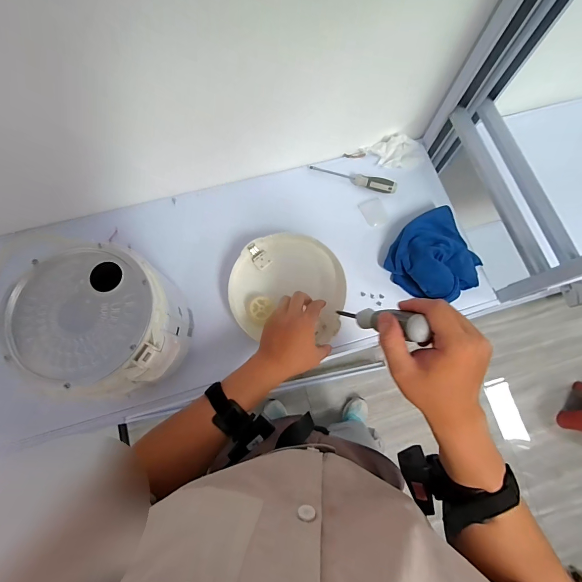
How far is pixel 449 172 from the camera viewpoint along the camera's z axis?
1.307 meters

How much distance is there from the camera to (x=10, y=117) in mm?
778

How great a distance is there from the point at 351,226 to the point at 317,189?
113 mm

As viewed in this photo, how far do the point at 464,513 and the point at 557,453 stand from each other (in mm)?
1748

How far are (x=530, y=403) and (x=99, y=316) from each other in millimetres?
1921

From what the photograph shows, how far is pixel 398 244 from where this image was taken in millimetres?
610

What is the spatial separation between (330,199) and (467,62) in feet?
1.064

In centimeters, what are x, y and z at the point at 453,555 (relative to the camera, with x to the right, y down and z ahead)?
(12.6, 20.5, 24.6)

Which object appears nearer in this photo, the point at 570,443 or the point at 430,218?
the point at 430,218

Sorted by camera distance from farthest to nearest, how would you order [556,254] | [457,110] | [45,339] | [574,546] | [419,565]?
[574,546] → [457,110] → [556,254] → [45,339] → [419,565]

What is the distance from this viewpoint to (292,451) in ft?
1.182

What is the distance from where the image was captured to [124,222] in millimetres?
632

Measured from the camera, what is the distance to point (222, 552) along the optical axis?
0.226 meters

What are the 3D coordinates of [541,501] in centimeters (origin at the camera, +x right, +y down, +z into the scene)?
(123.5, 103.9, 156.7)

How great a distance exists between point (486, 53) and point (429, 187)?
0.231m

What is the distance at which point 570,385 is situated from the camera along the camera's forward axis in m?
1.517

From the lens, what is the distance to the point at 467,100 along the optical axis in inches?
24.11

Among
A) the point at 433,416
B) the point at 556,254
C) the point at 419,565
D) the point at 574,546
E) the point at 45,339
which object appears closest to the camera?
the point at 419,565

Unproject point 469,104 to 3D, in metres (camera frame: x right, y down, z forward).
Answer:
(0.351, -0.366, 0.623)

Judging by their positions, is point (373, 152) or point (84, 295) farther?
point (373, 152)

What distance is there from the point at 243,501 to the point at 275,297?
345 mm

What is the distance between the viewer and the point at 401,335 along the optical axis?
12.05 inches

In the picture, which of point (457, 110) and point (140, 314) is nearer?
point (140, 314)
